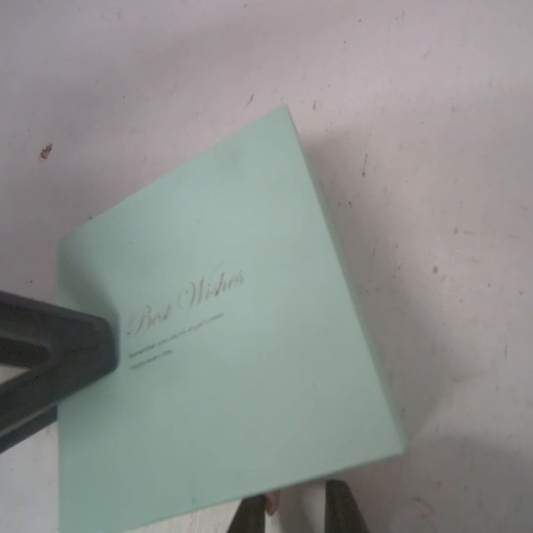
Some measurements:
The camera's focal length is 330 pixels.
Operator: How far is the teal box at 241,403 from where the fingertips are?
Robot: 3.0 centimetres.
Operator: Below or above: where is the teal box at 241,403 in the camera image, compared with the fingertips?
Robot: Above.
